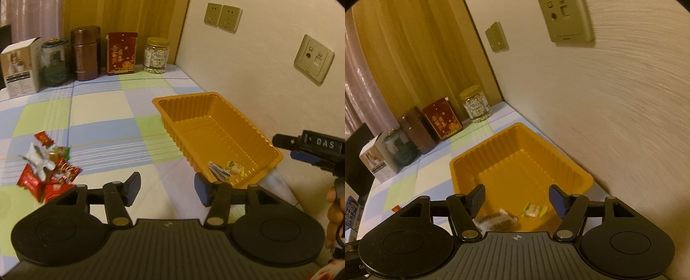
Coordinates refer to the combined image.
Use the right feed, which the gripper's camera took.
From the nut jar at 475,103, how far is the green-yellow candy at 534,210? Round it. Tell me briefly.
Best guess: 19 inches.

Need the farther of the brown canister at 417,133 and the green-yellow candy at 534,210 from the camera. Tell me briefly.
My answer is the brown canister.

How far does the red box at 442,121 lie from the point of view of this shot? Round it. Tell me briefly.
The camera is 24 inches from the red box at 442,121.

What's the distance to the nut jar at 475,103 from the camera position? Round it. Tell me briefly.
It's about 24 inches away.

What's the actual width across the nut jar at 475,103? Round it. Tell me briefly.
4 inches

